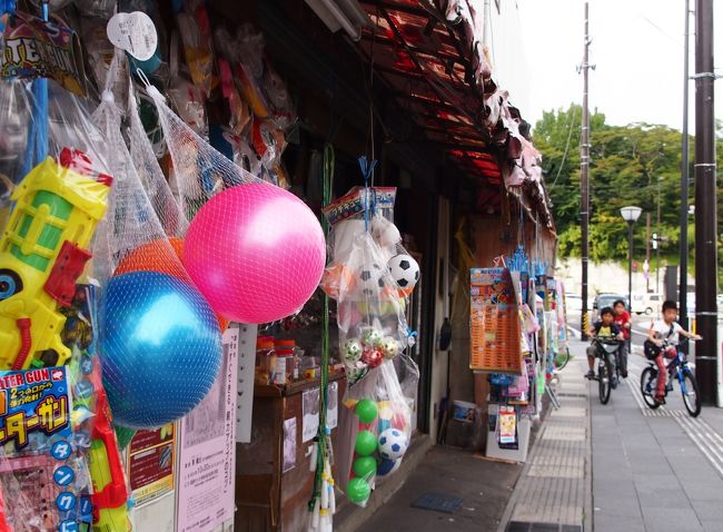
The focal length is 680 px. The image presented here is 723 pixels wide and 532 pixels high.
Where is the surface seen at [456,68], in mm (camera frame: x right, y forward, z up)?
(576, 4137, 1196)

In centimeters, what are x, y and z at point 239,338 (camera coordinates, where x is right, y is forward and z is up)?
(-63, 353, -38)

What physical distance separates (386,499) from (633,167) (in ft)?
184

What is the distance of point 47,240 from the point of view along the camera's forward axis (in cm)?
129

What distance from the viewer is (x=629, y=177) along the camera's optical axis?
57.3m

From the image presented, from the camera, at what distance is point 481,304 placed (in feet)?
24.0

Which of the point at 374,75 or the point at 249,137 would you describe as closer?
the point at 249,137

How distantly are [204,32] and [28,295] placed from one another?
80.0 inches

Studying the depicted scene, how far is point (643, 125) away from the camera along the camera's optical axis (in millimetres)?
59594

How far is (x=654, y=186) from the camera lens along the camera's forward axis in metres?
56.0

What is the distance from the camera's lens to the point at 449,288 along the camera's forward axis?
9.71 meters

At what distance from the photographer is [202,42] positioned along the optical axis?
2.96 m

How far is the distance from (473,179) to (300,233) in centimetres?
770

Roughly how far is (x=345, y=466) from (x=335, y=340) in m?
1.74

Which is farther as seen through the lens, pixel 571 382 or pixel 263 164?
pixel 571 382

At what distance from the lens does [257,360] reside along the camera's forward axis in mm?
4301

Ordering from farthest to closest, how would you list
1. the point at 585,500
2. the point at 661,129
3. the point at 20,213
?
the point at 661,129 → the point at 585,500 → the point at 20,213

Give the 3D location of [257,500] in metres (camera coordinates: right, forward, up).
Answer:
(-0.64, 4.22, -1.45)

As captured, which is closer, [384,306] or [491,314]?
[384,306]

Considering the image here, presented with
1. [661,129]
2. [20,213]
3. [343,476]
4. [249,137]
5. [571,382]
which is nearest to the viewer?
[20,213]

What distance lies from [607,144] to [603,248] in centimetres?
983

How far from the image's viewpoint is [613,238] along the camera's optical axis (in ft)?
195

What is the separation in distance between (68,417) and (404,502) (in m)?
5.78
